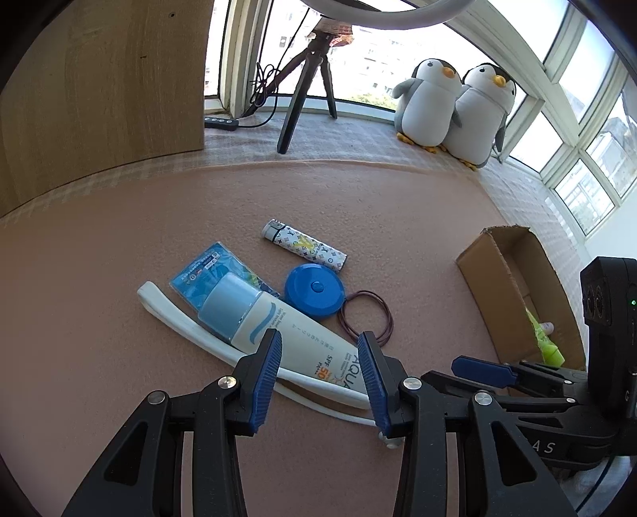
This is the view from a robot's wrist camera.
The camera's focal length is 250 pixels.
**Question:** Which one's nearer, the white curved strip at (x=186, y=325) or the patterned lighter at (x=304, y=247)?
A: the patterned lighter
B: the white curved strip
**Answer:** B

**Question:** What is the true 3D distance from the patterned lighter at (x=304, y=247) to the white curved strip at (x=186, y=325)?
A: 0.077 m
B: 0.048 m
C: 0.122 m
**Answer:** C

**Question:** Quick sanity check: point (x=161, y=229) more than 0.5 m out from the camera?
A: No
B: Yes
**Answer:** A

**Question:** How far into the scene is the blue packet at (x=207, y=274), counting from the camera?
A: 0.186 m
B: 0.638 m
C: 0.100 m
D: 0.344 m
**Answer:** A

